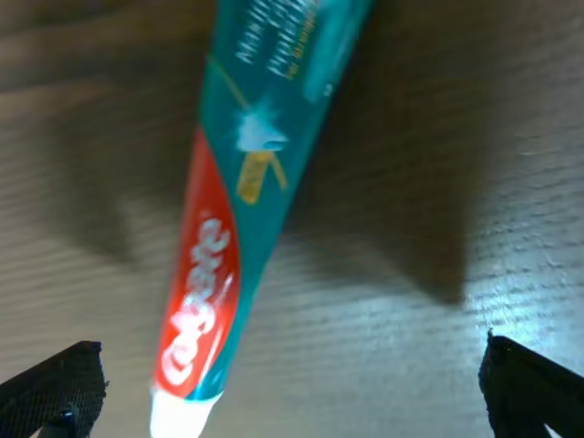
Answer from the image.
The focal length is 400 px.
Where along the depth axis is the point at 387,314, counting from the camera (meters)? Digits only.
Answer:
0.116
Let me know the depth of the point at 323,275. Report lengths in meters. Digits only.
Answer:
0.114
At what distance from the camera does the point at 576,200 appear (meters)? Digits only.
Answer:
0.096
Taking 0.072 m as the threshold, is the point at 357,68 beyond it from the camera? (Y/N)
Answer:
Y
